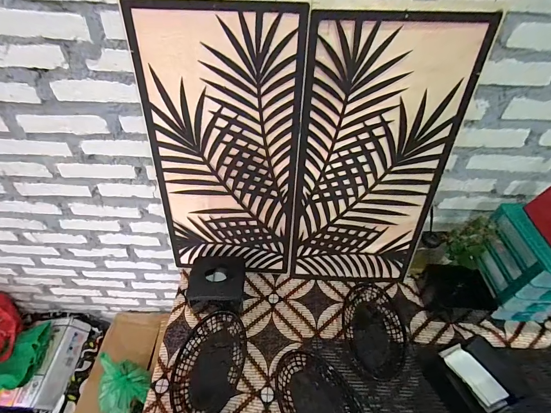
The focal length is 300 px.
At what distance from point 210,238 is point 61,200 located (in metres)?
0.455

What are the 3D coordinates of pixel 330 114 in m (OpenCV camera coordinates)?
(0.104, -0.175, 0.566)

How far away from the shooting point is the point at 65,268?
3.475 feet

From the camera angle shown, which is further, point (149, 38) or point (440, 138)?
point (440, 138)

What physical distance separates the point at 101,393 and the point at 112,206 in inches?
26.60

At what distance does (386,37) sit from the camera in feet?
1.610

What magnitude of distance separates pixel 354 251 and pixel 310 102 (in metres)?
0.387

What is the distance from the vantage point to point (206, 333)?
2.192 feet

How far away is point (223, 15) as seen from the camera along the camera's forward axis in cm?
47.4

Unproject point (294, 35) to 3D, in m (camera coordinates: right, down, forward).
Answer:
(0.031, -0.283, 0.490)

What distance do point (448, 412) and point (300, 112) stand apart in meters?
0.643

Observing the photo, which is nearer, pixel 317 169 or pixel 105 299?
pixel 317 169

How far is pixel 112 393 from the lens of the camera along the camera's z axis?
979 mm

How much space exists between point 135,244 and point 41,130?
0.430 meters

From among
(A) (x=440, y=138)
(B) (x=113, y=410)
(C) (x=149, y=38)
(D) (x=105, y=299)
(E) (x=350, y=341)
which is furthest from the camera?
(D) (x=105, y=299)

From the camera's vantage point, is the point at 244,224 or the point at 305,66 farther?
the point at 244,224

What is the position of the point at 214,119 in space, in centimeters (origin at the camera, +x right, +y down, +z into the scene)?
(-11.9, -16.9, 57.2)

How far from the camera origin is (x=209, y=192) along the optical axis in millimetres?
668

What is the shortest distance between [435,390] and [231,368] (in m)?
0.418

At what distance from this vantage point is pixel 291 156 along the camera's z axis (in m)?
0.608

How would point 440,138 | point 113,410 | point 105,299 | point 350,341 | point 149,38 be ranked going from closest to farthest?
1. point 149,38
2. point 440,138
3. point 350,341
4. point 113,410
5. point 105,299

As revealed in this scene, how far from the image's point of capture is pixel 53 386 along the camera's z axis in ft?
3.592

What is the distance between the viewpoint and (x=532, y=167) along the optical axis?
0.700 meters
